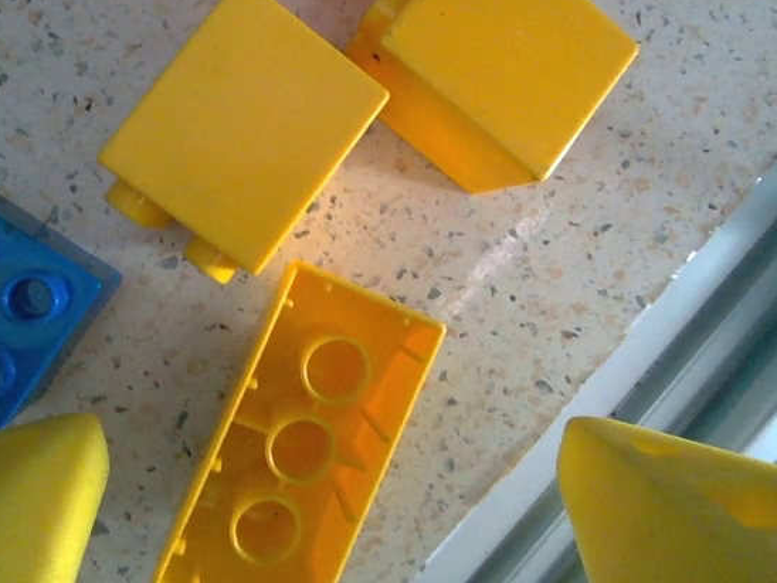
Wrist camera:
### Would tapping the metal rail at x=719, y=315 from the left move it closer to the middle of the image?
No

### Suppose the upside-down yellow brick at x=302, y=456 is to be moved into the metal rail at x=719, y=315's column of the photo. Is the needed shift toward the right?
Yes

### With pixel rows counted downward from the top edge, which has the smaller row number, the metal rail at x=719, y=315 or the upside-down yellow brick at x=302, y=456?
The metal rail

